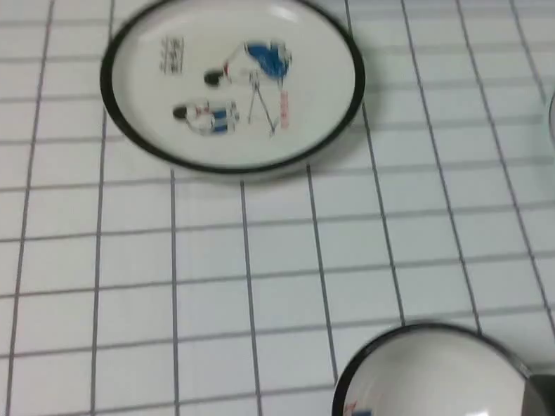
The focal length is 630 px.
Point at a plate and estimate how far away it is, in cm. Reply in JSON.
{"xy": [232, 74], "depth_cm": 47.9}
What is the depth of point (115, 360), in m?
0.379
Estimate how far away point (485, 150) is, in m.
0.470
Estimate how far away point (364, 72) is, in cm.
46.6
